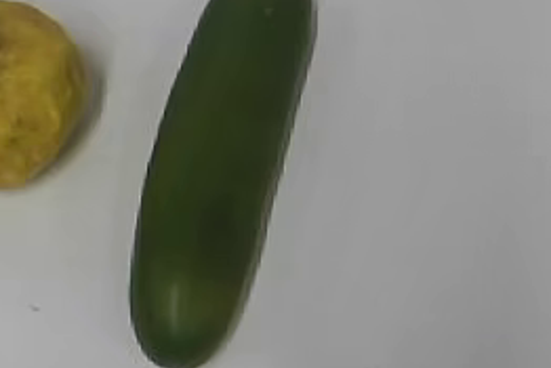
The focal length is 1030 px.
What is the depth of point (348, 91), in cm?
41.8
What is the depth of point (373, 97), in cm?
41.6
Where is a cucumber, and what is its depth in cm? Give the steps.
Location: (221, 154)
Edge pixels: (153, 141), (279, 174)
Apparent size = √((279 - 153)² + (174 - 141)²) = 130 px
True size ≈ 4.9 cm
Depth = focal length × true size / apparent size = 1030 × 4.9 / 130 = 38.8 cm
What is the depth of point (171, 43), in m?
0.434
